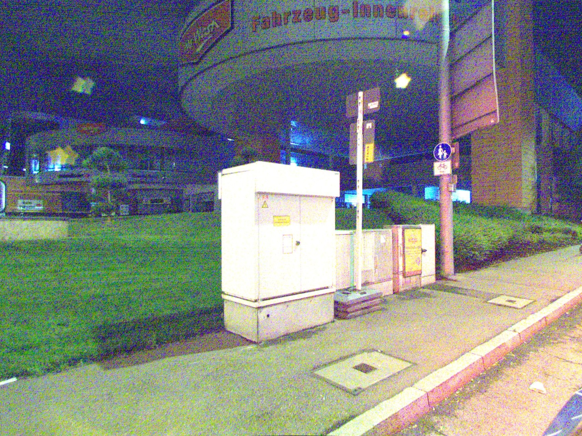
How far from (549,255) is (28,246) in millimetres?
14339

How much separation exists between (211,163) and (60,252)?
48628 millimetres

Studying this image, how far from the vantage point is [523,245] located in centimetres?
1391

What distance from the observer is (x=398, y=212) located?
13702 mm

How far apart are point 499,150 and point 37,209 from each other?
199ft

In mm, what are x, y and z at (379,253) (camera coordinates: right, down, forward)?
(1494, 580, 6069)

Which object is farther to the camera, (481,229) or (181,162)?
(181,162)

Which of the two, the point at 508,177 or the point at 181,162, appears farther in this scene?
the point at 181,162

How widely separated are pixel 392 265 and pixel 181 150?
58.7 metres

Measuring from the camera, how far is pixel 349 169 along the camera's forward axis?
5316cm

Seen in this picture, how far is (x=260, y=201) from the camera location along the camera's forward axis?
394cm

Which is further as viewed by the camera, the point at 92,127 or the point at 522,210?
the point at 92,127

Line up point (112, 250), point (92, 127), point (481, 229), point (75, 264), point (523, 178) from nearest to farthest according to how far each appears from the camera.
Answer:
point (75, 264)
point (112, 250)
point (481, 229)
point (523, 178)
point (92, 127)

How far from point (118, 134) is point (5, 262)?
48.0 m

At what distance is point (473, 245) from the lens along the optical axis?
8959mm

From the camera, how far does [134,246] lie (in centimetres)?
726

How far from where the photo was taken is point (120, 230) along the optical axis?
9.87 metres

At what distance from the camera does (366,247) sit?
19.1ft

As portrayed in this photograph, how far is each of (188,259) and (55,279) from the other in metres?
2.31

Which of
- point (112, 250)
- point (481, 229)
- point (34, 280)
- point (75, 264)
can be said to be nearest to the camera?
point (34, 280)

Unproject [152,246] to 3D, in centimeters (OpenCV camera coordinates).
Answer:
(-284, 57, 745)

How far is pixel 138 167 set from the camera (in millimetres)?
59677

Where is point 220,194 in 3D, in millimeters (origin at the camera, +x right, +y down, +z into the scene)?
(-835, -270, 4329)
